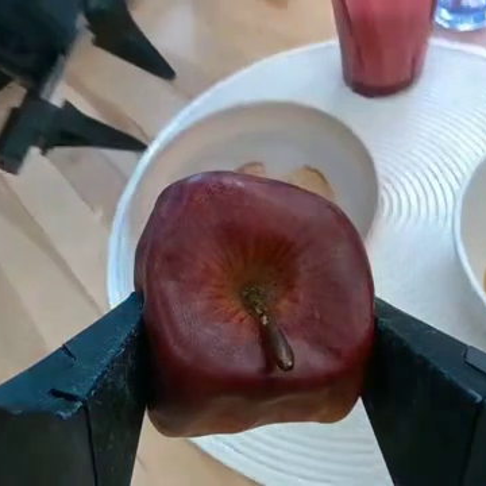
The apple at pixel 254,277 is roughly 1.9 in across.
Relative to the camera, the apple at pixel 254,277 sits at a depth of 3.6 in.
